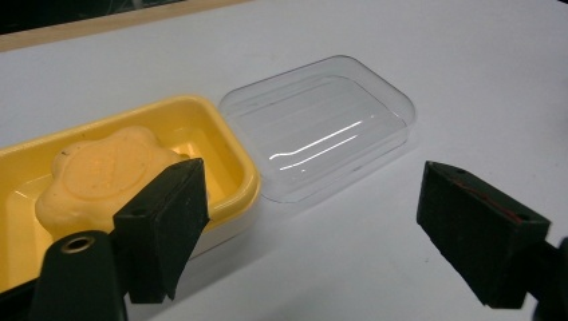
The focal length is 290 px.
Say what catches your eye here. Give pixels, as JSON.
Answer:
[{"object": "yellow soap", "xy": [106, 175]}]

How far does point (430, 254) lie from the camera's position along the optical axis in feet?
0.76

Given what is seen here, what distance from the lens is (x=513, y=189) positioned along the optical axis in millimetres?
267
